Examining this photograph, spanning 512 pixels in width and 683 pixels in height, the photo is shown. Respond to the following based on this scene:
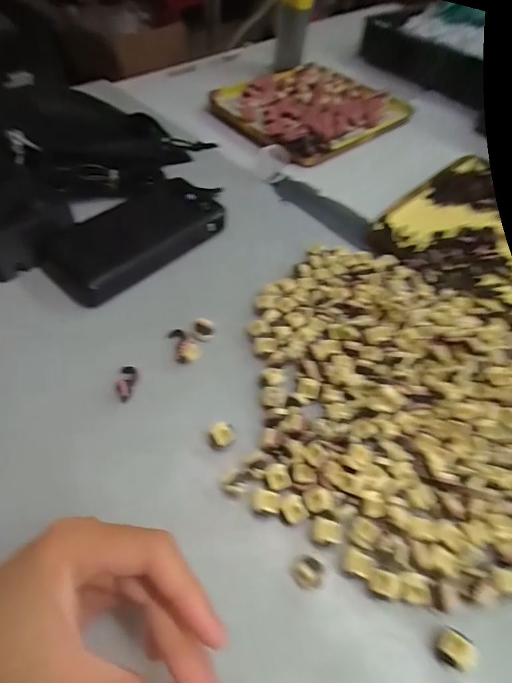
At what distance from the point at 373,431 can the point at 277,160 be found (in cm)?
32.7

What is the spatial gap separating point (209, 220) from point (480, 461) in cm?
29.1

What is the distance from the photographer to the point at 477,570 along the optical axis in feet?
0.706

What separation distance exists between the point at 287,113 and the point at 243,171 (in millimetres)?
134

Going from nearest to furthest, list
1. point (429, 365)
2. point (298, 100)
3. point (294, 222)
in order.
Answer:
point (429, 365), point (294, 222), point (298, 100)

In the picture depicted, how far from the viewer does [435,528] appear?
0.225 m

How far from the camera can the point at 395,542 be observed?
0.216 m

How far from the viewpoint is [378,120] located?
52.4cm

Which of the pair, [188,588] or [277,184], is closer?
[188,588]

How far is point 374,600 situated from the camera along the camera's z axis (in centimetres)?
21.6

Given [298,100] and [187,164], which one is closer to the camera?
[187,164]

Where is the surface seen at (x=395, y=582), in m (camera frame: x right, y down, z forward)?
(0.077, 0.132, 0.207)

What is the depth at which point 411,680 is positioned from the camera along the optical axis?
19.6 cm

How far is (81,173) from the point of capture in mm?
354

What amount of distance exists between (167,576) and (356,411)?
161mm

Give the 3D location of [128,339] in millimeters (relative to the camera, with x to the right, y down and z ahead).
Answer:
(-100, -2, 295)

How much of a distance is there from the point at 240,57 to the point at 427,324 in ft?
2.021

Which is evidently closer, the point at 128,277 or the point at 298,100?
the point at 128,277

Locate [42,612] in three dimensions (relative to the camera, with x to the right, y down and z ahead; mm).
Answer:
(-83, 105, 147)

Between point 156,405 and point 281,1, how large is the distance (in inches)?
24.70

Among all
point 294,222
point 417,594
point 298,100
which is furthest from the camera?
point 298,100

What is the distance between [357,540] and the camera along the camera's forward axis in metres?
0.218

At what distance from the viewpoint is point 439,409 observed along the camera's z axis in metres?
0.268
